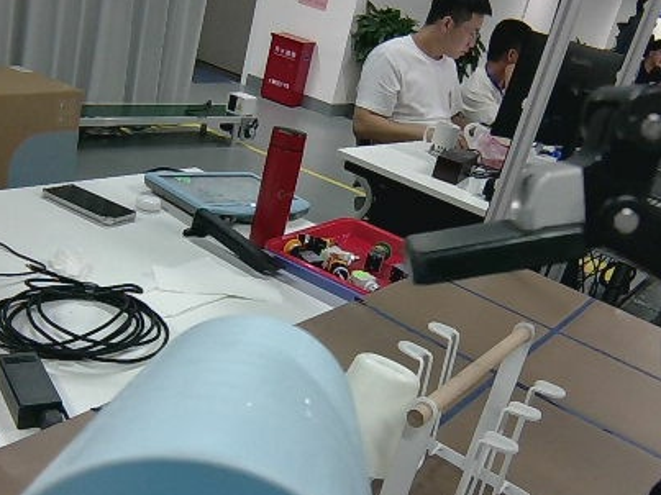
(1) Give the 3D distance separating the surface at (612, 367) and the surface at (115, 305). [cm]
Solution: 73.1 cm.
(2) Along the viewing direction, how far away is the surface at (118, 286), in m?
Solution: 1.113 m.
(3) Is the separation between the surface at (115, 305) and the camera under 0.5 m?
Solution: No.
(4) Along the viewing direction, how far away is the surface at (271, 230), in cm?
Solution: 140.0 cm.
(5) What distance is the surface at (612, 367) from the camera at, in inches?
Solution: 44.3 in.
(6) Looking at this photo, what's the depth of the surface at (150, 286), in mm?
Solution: 1165 mm.
